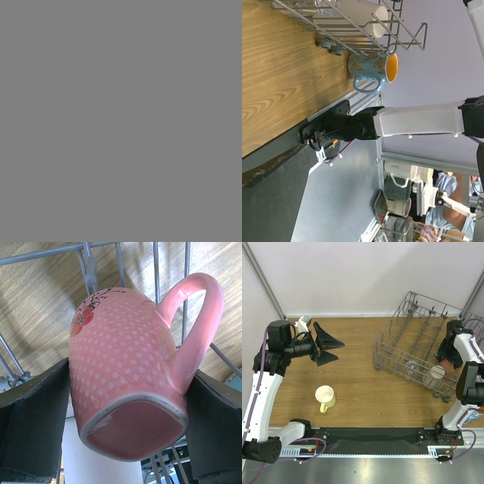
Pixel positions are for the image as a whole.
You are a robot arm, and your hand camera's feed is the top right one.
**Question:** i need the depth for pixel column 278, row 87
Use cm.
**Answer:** Approximately 58.1 cm.

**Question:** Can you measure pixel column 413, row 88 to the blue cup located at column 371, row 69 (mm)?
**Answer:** Approximately 224 mm.

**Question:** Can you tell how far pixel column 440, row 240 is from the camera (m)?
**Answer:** Looks like 4.016 m.

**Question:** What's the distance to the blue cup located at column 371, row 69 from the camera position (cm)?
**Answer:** The depth is 75.4 cm.

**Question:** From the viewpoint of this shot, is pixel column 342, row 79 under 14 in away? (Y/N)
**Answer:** N.

